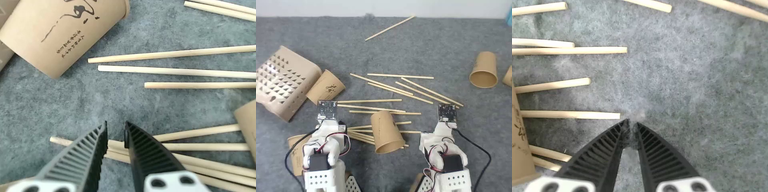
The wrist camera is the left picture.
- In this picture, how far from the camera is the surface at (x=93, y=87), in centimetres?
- Around 17 centimetres
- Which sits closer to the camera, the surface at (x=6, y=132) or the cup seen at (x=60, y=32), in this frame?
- The cup seen at (x=60, y=32)
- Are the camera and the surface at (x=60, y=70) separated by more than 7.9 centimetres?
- Yes
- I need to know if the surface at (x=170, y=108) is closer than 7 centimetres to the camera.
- No
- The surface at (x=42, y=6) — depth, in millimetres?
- Around 121 millimetres
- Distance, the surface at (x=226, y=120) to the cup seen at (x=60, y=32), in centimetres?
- Around 15 centimetres
